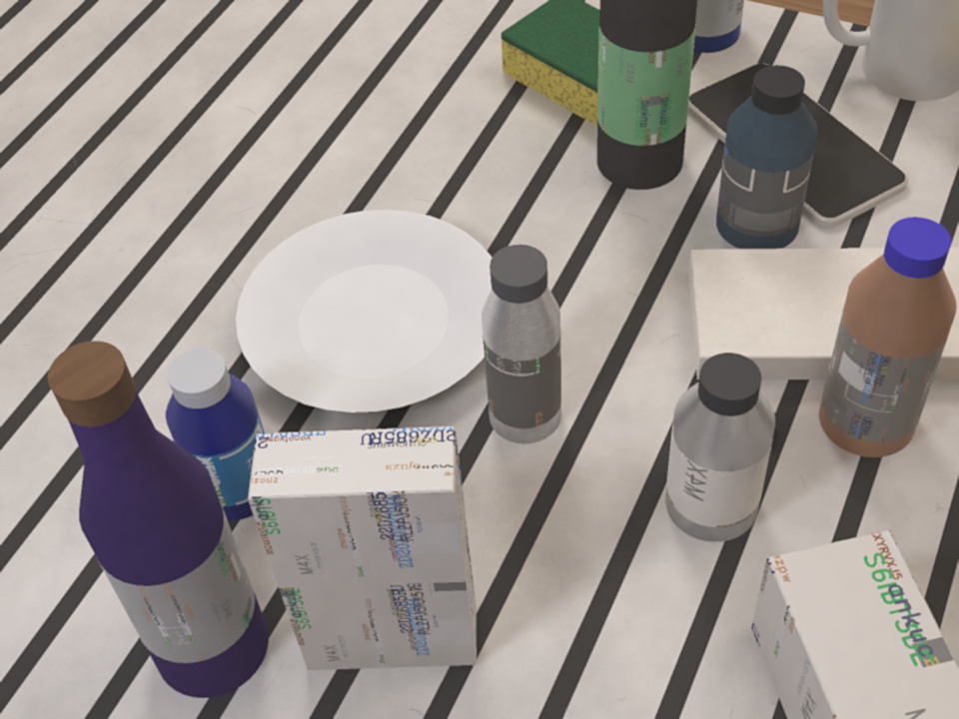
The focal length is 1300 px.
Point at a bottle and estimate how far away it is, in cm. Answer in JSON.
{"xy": [159, 530], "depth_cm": 55.7}
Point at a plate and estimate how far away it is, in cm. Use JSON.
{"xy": [367, 311], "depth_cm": 82.6}
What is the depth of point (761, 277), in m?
0.802
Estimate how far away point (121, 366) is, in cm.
50.9
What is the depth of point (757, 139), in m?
0.782
